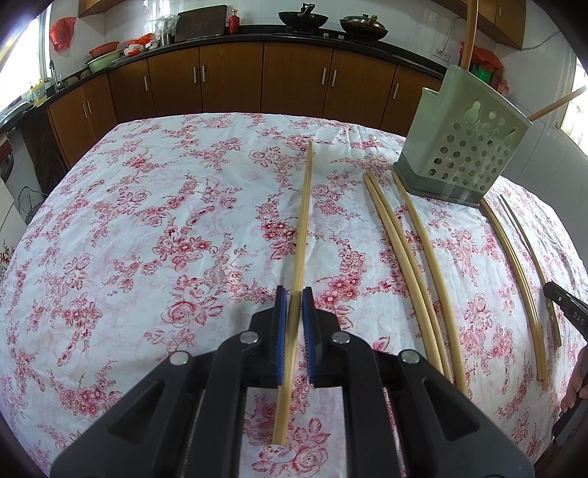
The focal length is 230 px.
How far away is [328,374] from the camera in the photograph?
0.066 m

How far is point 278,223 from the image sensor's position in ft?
0.541

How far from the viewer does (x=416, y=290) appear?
0.135m

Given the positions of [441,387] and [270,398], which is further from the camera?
[270,398]

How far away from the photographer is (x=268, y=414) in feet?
0.285

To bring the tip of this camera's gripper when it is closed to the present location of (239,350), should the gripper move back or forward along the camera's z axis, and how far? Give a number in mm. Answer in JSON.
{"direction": "back", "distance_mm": 61}

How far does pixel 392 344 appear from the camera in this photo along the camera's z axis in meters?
0.115

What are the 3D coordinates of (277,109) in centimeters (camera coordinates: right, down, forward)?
(-9.3, -78.1, 119.5)

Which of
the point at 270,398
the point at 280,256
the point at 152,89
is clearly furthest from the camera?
the point at 152,89

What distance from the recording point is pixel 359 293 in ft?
0.444

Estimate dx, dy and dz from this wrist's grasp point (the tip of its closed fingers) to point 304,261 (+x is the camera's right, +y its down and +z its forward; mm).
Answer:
(8, -21, 16)

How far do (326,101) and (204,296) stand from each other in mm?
1343

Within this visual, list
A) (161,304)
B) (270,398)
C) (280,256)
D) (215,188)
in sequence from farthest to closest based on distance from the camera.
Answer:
(215,188) → (280,256) → (161,304) → (270,398)

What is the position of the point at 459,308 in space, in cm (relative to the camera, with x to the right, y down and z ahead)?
(12.6, 5.2, 13.1)

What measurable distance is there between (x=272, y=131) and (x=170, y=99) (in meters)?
1.358

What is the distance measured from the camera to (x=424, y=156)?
18.0 cm

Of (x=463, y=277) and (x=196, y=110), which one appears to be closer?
(x=463, y=277)

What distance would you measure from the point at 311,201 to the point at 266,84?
1.237 m

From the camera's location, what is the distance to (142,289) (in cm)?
11.9

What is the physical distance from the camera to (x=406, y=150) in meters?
0.211

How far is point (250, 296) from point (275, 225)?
0.057m

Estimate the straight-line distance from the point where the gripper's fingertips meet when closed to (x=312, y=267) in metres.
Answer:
0.025

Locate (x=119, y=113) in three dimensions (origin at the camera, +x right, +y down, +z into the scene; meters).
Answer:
(-1.271, -0.933, 1.092)

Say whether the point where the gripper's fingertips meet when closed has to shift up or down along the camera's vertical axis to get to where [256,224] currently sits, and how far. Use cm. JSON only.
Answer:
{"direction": "up", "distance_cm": 4.6}

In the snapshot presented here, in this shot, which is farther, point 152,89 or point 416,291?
point 152,89

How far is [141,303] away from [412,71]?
4.951 feet

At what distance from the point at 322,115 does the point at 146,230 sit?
133.5 centimetres
